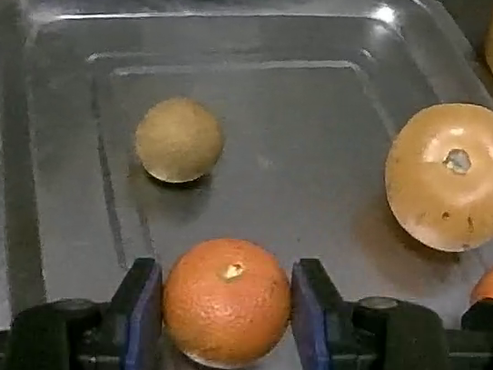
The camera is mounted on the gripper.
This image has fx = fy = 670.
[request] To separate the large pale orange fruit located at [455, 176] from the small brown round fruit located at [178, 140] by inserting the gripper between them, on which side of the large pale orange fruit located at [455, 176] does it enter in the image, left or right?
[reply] left
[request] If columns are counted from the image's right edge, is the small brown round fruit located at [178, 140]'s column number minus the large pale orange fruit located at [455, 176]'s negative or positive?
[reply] positive
